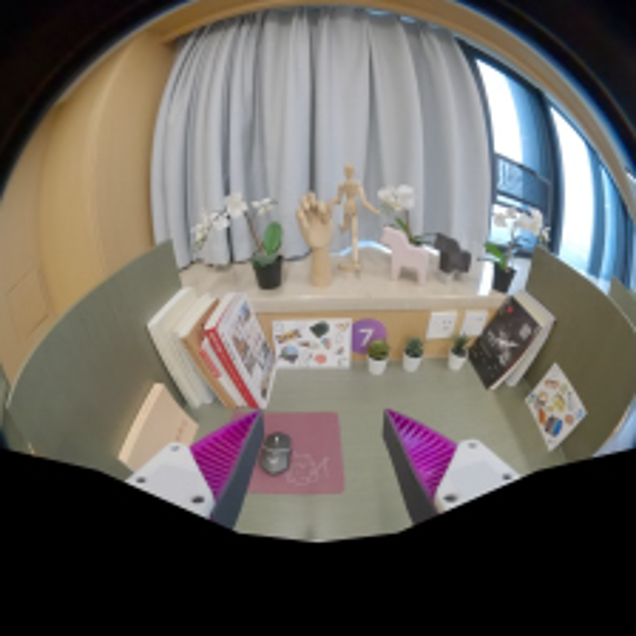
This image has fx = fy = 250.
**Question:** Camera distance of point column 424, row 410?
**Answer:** 55.5 centimeters

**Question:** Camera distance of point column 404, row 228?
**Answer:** 77.9 centimeters

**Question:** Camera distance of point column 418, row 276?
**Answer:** 65.7 centimeters

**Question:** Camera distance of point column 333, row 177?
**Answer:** 79.3 centimeters

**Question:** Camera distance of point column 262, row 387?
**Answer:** 59.1 centimeters

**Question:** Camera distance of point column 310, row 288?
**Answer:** 67.6 centimeters

